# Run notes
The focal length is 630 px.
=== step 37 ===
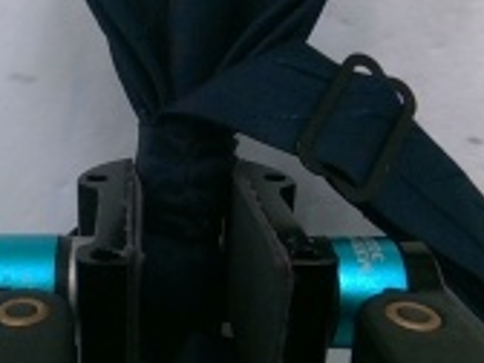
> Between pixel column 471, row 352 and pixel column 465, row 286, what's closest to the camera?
pixel column 471, row 352
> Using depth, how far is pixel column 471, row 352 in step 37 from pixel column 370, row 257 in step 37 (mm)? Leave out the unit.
17
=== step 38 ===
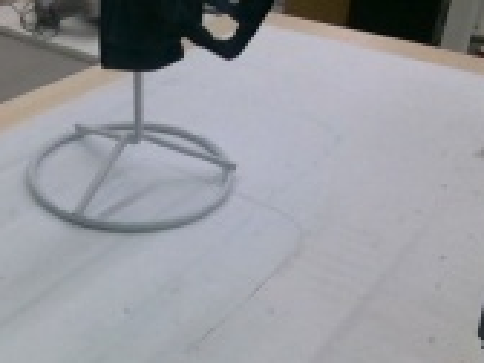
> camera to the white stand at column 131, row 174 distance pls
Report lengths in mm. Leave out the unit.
411
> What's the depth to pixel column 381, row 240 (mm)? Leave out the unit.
379
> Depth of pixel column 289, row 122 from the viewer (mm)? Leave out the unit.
500
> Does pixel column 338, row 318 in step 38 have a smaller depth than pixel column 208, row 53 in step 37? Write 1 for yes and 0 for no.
0
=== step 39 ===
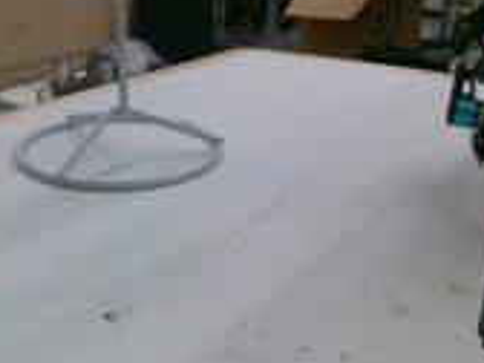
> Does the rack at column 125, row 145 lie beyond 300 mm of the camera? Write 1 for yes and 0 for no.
1
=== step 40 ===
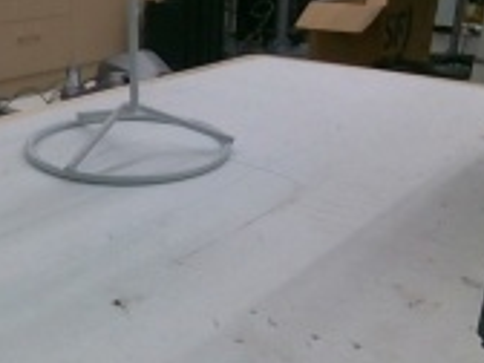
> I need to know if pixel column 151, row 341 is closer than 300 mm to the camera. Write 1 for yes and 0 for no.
1
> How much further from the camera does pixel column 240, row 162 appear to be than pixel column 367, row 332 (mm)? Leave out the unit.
160
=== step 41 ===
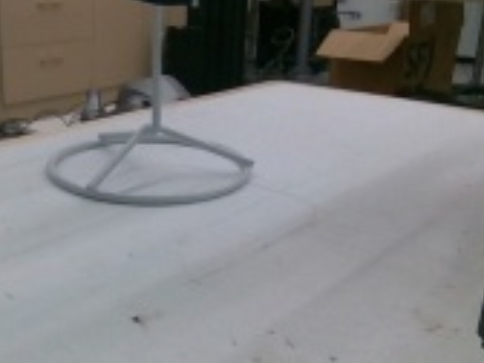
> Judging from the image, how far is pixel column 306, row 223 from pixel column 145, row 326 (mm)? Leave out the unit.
138
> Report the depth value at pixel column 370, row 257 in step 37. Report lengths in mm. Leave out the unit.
82
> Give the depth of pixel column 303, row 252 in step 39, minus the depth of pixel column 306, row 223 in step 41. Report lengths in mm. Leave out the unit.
-50
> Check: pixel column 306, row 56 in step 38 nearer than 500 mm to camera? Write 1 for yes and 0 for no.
0
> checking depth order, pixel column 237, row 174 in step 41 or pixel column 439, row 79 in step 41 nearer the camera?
pixel column 237, row 174 in step 41
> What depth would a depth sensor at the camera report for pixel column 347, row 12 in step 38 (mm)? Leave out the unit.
2305
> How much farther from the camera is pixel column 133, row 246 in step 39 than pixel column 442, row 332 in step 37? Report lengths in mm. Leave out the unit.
222
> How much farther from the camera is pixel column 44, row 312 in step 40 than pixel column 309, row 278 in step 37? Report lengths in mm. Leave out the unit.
153
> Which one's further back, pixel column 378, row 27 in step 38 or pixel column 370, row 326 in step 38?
pixel column 378, row 27 in step 38
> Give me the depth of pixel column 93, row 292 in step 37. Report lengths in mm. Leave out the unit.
75
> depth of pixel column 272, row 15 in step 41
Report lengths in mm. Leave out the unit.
3659
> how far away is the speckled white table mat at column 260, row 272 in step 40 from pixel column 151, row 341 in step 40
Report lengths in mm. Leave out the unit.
68
